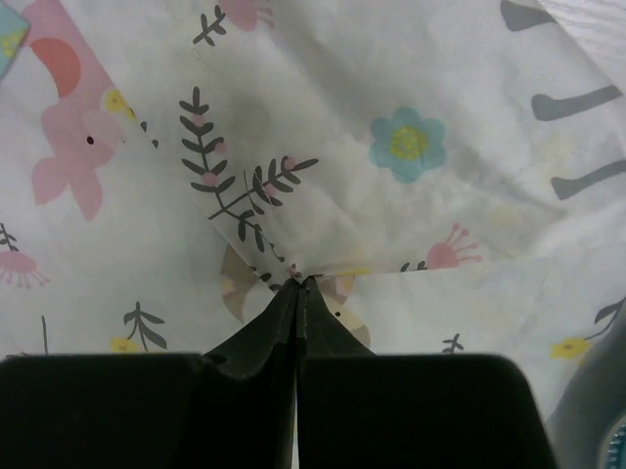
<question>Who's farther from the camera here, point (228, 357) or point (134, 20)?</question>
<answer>Point (134, 20)</answer>
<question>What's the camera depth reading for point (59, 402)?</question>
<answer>3.1 cm</answer>
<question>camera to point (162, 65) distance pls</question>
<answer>12.4 cm</answer>
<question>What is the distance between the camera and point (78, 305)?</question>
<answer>16.8 cm</answer>
